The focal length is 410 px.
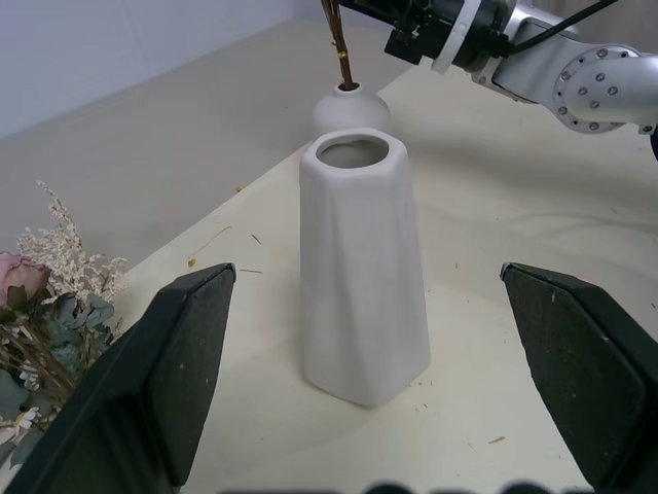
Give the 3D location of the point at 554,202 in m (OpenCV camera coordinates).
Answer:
(0.201, -0.043, 0.360)

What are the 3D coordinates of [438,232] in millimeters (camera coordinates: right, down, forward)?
(91, -15, 340)

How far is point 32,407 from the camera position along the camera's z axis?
23.0 cm

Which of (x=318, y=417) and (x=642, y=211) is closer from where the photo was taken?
(x=318, y=417)

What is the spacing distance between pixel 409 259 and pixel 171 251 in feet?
0.790

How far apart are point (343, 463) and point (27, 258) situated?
214mm

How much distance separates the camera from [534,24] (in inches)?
10.92

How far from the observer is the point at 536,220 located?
0.342 m

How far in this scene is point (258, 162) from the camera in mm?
454

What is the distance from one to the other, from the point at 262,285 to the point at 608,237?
0.277 m

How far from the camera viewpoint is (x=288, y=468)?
21.0 cm

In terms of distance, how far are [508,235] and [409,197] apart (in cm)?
19.9

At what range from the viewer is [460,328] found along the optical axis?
26.5cm

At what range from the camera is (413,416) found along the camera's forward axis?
22.5cm

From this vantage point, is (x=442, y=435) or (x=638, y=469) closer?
(x=638, y=469)

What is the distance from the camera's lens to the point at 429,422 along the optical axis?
22.1 cm

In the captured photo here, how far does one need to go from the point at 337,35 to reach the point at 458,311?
0.234 m

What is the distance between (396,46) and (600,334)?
0.291m

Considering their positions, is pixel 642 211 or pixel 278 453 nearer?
pixel 278 453

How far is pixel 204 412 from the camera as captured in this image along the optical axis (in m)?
0.078

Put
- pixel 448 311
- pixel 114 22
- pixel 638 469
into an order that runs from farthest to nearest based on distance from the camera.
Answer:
1. pixel 114 22
2. pixel 448 311
3. pixel 638 469

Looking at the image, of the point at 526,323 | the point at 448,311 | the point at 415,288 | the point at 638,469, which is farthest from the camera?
the point at 448,311

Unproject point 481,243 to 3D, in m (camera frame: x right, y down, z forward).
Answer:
(0.123, -0.005, 0.327)
